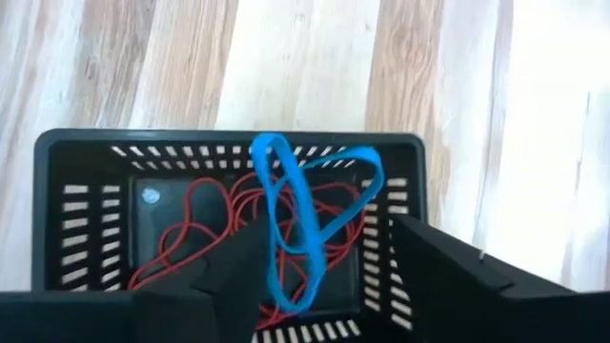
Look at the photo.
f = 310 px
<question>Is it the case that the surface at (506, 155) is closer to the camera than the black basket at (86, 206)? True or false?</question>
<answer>false</answer>
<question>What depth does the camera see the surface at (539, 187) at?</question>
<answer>224 mm</answer>
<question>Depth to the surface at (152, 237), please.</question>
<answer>163 mm</answer>
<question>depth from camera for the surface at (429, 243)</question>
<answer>81 mm</answer>
